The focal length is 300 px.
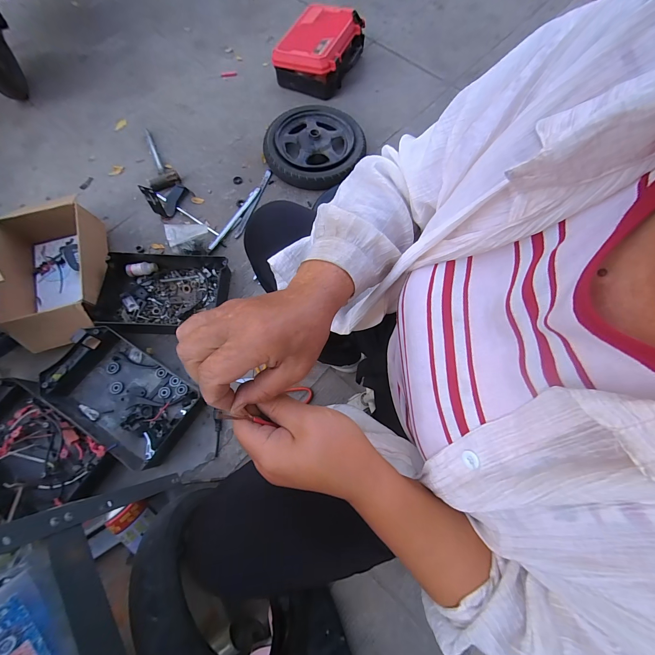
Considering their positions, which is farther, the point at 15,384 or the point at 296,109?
the point at 296,109

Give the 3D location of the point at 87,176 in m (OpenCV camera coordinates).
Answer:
(-0.844, -0.530, 1.056)

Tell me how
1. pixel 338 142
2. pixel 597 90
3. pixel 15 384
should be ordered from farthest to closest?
pixel 338 142
pixel 15 384
pixel 597 90

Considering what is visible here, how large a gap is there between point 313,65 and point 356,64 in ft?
0.82

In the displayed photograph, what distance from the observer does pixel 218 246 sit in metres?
0.95

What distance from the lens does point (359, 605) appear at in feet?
2.16

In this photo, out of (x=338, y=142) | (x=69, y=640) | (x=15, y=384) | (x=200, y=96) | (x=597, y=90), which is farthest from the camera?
(x=200, y=96)

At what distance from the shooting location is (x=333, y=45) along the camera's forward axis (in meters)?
1.14

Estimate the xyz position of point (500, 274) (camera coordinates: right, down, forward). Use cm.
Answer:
(13.2, -4.1, 22.9)

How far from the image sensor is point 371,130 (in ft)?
3.74

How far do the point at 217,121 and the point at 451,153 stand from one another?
1.23 meters

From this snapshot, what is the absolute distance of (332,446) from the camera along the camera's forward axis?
220 mm

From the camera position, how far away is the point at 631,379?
5.93 inches

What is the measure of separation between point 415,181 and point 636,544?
0.932 ft

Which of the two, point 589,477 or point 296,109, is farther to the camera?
point 296,109

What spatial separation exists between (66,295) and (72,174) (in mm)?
500

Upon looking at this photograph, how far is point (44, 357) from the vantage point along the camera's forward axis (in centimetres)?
83.7

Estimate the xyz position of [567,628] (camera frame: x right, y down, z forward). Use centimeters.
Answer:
(14.4, 18.1, 18.1)

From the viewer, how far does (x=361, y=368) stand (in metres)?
0.47

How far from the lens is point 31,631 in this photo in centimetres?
31.6

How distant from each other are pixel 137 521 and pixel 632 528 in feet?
2.30

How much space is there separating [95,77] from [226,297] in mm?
1189

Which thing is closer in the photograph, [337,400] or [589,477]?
[589,477]
